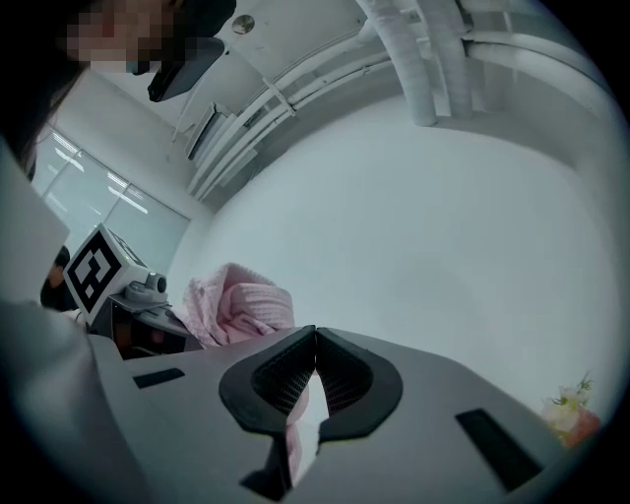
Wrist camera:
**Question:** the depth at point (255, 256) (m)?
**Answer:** 0.75 m

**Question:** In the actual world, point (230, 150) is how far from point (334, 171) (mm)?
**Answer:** 1440 mm

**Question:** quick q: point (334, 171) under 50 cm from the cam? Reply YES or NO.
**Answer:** NO

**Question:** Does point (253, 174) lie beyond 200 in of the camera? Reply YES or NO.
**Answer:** NO

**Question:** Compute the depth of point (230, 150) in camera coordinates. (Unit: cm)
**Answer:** 132 cm

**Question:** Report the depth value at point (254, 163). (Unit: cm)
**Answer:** 179 cm

